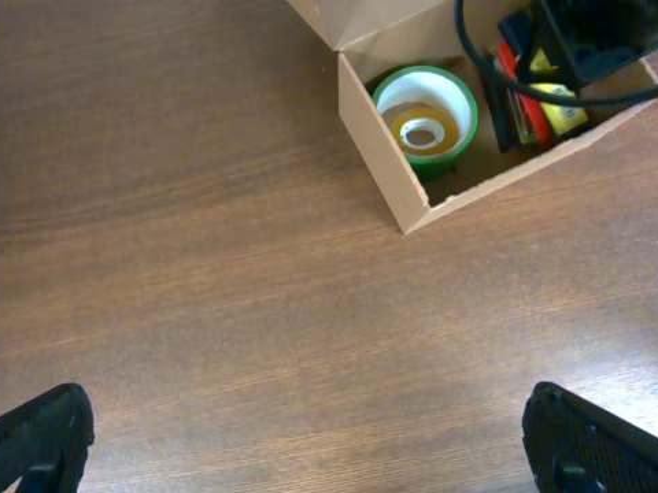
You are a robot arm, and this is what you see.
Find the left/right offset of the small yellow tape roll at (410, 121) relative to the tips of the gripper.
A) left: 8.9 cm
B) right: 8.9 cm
B)
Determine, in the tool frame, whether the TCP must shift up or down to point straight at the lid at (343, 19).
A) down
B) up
B)
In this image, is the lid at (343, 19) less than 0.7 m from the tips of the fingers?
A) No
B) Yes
B)
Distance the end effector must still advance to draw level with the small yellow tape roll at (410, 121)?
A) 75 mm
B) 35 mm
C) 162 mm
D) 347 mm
D)
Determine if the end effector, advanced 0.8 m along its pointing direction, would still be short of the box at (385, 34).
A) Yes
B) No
B)
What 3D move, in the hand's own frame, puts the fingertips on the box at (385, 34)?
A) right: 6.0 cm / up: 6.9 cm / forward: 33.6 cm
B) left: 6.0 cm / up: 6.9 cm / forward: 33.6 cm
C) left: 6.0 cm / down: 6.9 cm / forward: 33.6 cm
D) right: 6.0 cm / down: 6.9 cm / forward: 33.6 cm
A)
